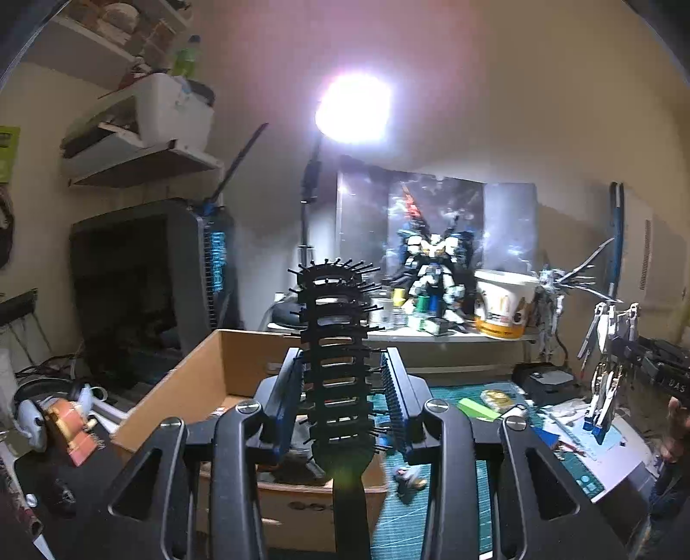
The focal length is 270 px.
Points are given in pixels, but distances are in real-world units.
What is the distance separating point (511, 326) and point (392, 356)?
1.800 feet

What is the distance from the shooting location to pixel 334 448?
0.352 feet

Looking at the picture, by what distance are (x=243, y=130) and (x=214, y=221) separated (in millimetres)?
314

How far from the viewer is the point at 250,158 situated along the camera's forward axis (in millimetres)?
629

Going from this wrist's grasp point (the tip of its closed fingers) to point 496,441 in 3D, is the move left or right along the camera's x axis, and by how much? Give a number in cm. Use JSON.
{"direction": "right", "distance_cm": 4.6}

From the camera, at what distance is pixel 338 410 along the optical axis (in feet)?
0.36

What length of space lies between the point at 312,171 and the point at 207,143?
32.8cm

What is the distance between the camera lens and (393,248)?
0.68m

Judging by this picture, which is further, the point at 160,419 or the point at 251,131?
the point at 251,131

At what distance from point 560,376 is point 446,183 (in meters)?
0.61

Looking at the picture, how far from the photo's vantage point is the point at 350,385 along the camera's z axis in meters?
0.11

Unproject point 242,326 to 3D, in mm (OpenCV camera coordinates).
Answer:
(-251, 91, 623)

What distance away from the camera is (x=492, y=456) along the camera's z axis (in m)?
0.06

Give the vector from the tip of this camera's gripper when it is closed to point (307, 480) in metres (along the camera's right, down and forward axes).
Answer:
(-0.051, 0.233, 0.171)

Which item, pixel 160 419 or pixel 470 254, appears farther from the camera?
pixel 470 254

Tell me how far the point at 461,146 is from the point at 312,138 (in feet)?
1.40

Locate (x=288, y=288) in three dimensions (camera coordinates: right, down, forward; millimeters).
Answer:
(-153, -3, 725)

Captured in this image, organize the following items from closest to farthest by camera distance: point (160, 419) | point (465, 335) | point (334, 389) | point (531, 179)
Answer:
point (334, 389) → point (160, 419) → point (465, 335) → point (531, 179)

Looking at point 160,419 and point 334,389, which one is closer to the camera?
point 334,389

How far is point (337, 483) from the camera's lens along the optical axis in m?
0.11

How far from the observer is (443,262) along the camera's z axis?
58.2 cm

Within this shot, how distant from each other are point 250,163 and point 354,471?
72.6cm

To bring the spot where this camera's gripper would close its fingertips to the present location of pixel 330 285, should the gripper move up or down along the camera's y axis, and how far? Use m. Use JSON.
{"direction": "up", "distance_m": 0.036}

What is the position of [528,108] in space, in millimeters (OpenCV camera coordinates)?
(633, -624, 592)

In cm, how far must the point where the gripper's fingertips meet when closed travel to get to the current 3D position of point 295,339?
38.0

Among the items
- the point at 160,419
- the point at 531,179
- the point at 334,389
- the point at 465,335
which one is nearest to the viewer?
the point at 334,389

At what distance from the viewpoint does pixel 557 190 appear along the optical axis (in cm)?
64.9
